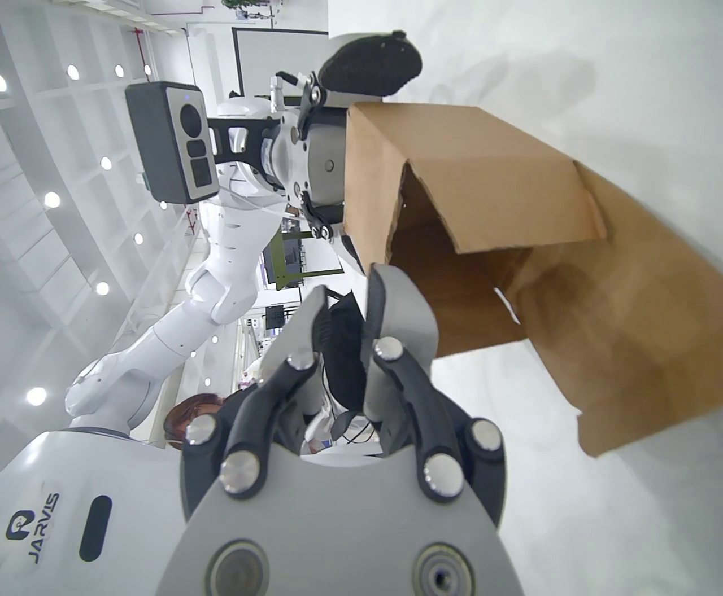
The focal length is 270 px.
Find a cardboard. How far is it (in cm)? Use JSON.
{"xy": [455, 197], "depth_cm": 9.4}
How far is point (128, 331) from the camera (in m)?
4.525
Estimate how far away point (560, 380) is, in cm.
13.0
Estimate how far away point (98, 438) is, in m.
0.354
